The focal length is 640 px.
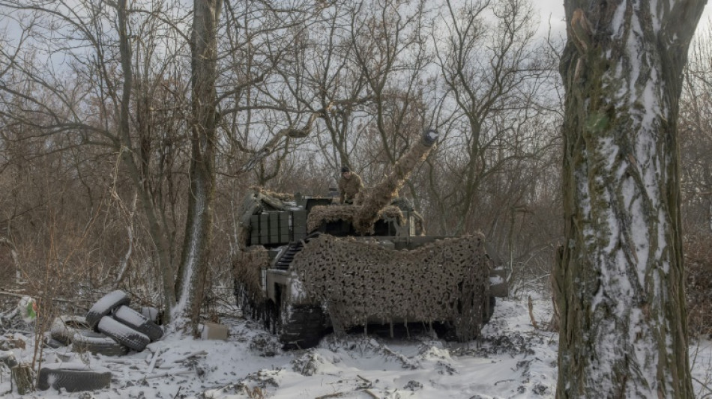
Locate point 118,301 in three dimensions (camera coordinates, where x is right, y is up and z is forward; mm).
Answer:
(-3245, -1394, 8781)

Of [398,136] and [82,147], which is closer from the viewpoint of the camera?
[82,147]

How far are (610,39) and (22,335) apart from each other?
8087 millimetres

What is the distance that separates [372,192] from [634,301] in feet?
18.7

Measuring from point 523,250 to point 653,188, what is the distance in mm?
24037

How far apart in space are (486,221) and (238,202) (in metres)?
8.41

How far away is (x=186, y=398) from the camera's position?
584cm

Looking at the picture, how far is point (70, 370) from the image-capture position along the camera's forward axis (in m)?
5.98

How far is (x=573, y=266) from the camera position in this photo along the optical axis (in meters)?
2.97

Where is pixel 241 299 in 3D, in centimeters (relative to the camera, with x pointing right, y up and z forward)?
(-227, -198, 1277)

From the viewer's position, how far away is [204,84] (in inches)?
347

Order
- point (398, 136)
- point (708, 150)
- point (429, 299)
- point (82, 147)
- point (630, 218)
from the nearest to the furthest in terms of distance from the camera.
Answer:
point (630, 218) → point (429, 299) → point (82, 147) → point (708, 150) → point (398, 136)

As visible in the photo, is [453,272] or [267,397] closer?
[267,397]

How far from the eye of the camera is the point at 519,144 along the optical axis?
1900 cm

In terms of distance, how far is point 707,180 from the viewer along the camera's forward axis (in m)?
16.7

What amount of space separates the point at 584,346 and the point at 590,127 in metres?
0.99

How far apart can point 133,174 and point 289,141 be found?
469 centimetres

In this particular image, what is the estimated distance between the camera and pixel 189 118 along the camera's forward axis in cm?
883

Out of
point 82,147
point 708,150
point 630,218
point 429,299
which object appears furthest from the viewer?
point 708,150

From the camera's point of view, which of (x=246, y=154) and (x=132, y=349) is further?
(x=246, y=154)

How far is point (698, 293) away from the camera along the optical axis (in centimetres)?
867

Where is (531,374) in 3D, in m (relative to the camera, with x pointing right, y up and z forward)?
(1.64, -1.65, 6.03)

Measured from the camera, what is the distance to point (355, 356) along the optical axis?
7539 mm
